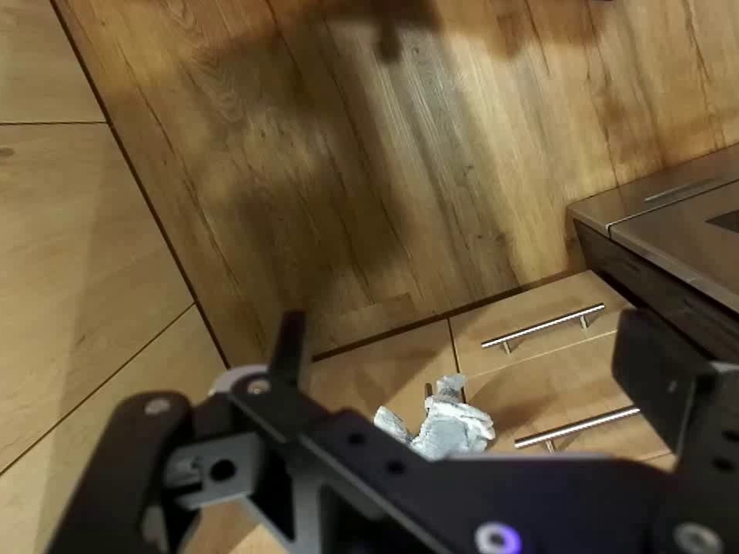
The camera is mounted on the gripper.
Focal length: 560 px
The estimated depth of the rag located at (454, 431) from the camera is 27.6 in.
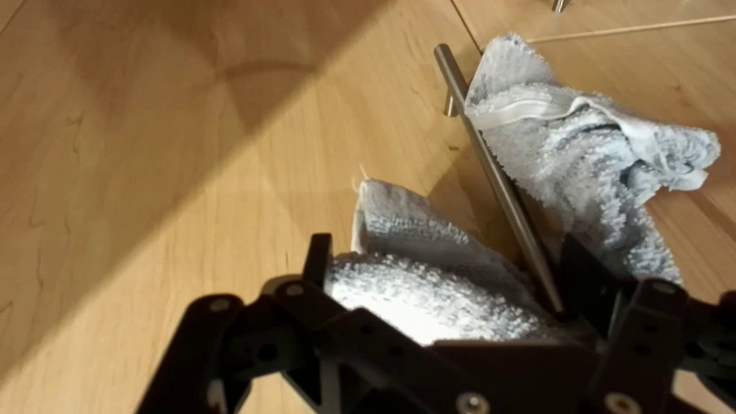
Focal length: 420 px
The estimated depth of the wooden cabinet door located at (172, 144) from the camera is 11.3 in.
